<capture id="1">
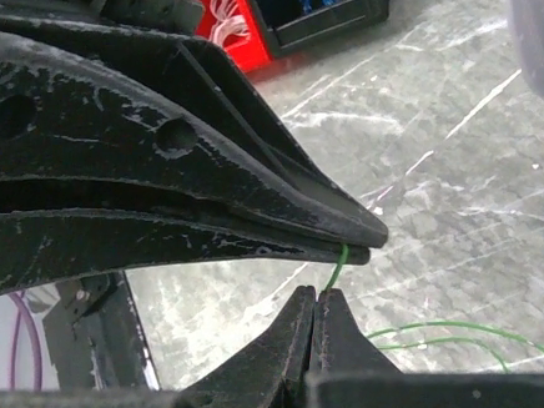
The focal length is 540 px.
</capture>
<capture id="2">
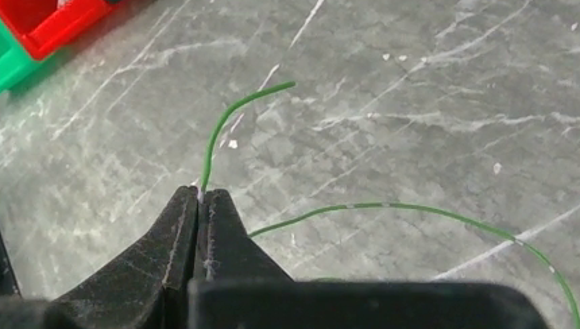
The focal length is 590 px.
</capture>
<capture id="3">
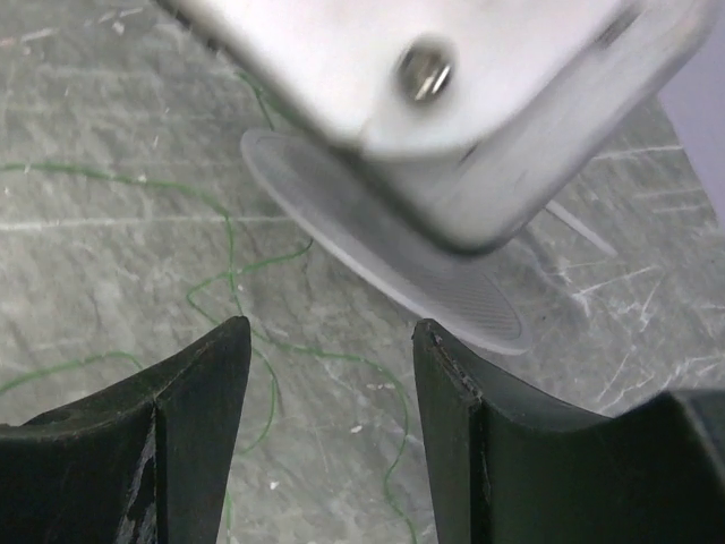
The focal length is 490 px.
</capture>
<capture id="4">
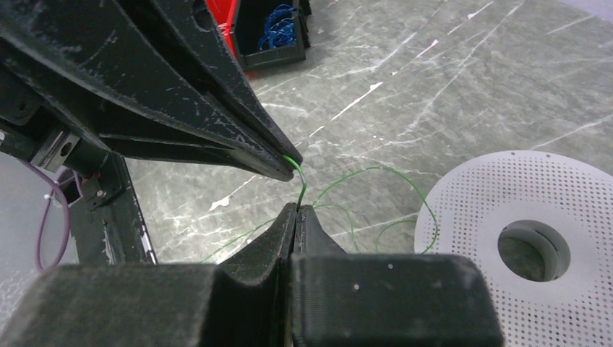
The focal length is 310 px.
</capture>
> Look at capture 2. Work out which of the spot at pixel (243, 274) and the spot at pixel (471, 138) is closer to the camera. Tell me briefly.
Closer: the spot at pixel (243, 274)
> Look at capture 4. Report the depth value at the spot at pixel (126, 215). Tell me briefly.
Around 512 mm.
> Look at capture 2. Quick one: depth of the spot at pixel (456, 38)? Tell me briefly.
Approximately 322 mm.
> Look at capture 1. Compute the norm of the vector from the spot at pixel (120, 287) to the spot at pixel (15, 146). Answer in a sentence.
They're about 522 mm apart.
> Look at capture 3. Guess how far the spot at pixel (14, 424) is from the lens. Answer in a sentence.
That's 285 mm.
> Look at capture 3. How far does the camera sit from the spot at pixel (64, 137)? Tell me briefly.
Estimated at 317 mm.
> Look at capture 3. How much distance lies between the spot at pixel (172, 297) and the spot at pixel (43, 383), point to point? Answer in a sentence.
That's roughly 91 mm.
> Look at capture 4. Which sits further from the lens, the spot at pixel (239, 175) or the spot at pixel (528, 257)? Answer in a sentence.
The spot at pixel (239, 175) sits farther back.
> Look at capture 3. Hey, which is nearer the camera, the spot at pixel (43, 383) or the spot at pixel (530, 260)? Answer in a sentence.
That's the spot at pixel (43, 383).
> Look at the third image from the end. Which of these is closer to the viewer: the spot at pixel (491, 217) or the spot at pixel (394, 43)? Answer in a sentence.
The spot at pixel (491, 217) is closest.
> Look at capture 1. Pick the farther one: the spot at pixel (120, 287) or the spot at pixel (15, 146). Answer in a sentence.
The spot at pixel (120, 287) is further away.
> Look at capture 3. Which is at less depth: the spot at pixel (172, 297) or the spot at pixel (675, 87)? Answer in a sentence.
The nearer one is the spot at pixel (172, 297).
